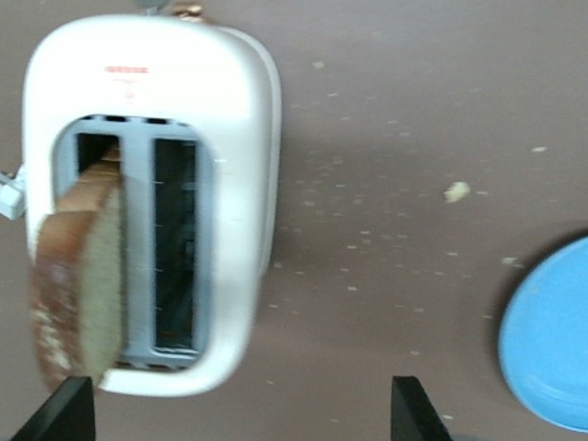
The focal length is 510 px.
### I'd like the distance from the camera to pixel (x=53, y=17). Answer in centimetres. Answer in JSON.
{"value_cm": 39.0}

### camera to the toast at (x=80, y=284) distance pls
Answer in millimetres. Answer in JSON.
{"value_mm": 228}

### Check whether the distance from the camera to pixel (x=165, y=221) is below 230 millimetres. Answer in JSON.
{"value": false}

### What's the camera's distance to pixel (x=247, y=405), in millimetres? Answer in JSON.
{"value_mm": 501}

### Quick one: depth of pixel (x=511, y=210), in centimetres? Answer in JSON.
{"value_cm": 43.8}

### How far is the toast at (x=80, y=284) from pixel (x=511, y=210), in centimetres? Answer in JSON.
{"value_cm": 35.6}

